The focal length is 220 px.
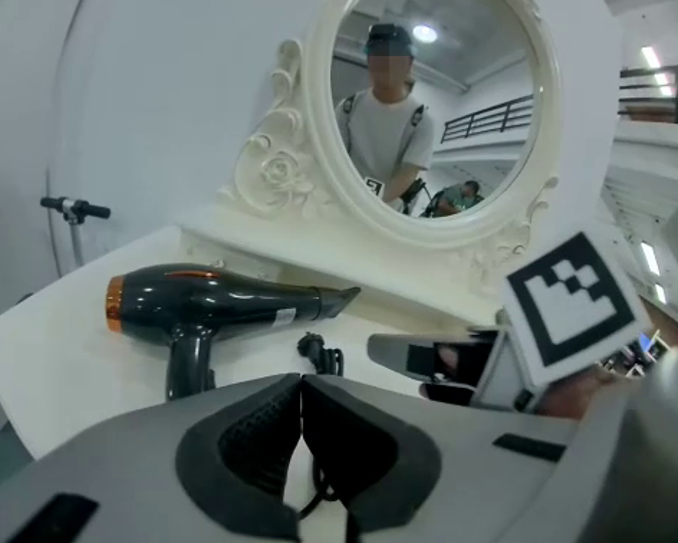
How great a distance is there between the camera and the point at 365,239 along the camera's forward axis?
0.408m

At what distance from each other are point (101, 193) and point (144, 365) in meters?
0.531

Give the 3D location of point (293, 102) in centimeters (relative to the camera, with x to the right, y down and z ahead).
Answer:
(-6.5, -28.3, 30.1)

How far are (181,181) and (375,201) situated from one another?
39.5 cm

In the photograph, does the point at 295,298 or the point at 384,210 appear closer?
the point at 295,298

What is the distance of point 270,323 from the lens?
229mm

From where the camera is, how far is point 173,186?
35.9 centimetres

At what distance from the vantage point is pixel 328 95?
0.295 m

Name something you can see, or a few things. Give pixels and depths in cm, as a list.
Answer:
- hair dryer (217, 305): 17.8 cm

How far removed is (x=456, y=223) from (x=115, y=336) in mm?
581

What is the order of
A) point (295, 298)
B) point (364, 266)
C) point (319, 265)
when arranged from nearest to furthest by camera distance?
1. point (295, 298)
2. point (319, 265)
3. point (364, 266)

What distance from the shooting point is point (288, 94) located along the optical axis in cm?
29.4

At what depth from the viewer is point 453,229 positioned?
42.2 centimetres

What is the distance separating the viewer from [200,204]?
34.8cm

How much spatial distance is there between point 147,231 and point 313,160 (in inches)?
16.65

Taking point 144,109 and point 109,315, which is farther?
point 144,109

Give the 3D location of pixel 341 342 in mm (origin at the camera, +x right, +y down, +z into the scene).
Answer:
(5, 110, 328)

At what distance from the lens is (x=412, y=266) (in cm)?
43.3
